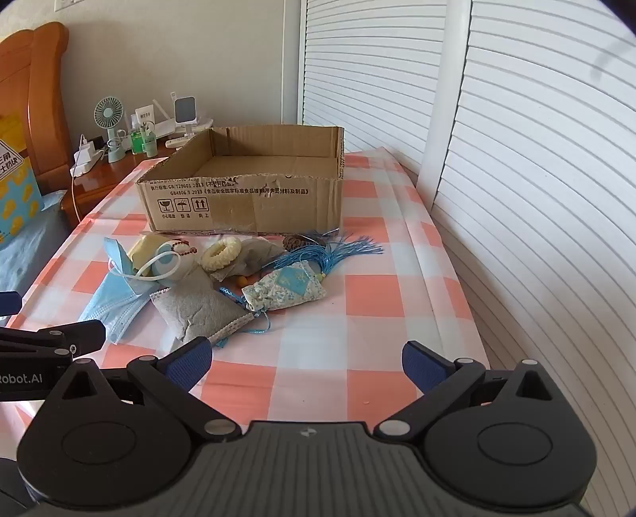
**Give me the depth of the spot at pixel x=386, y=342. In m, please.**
I'd estimate 0.249 metres.

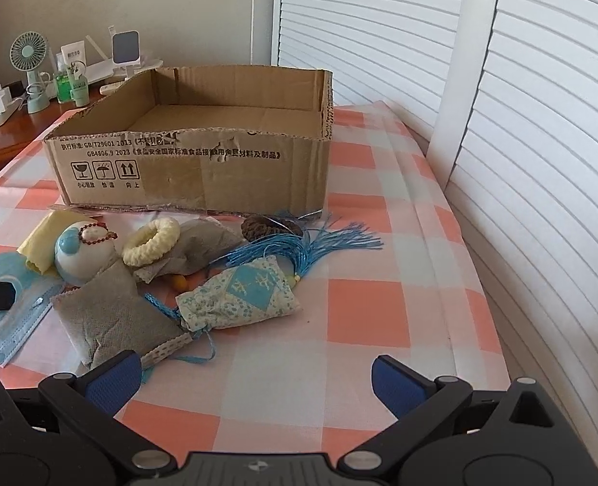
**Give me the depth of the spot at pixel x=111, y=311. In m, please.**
I'd estimate 0.197 metres.

